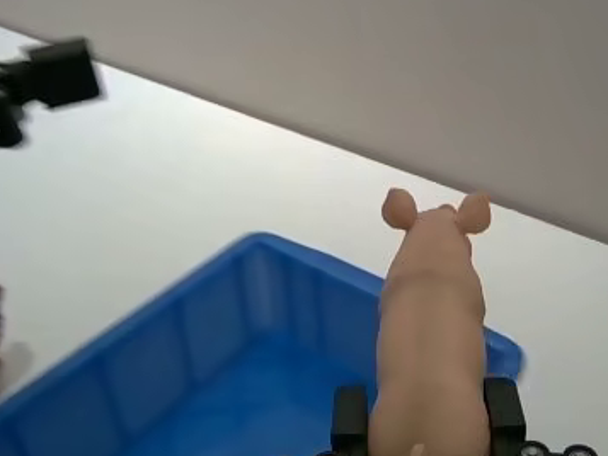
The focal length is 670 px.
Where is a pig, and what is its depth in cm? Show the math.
Position in the image: (430, 416)
Edge pixels: (376, 359), (484, 364)
Size in the image = √((484 − 376)² + (364 − 359)²) = 108 px
Actual size ≈ 2.7 cm
Distance from the camera = focal length × actual size / size in the image = 670 × 2.7 / 108 = 16.8 cm
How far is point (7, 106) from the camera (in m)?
0.184
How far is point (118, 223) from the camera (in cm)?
51.9
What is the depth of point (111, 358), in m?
0.323
